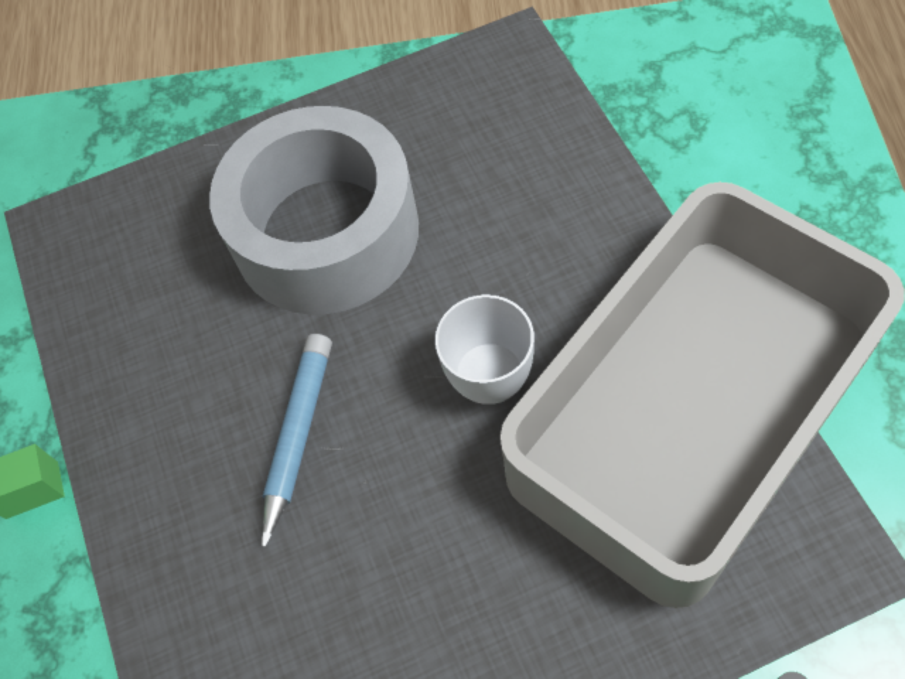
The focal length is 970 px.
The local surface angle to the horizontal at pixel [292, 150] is 90 deg.
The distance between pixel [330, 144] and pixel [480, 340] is 5.8 inches.
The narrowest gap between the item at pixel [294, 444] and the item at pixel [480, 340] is 2.6 inches.
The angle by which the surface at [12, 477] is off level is 0 deg.
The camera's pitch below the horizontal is 62 deg.
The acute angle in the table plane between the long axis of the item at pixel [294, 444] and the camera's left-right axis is 80 deg.
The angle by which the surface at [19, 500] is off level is 90 deg.
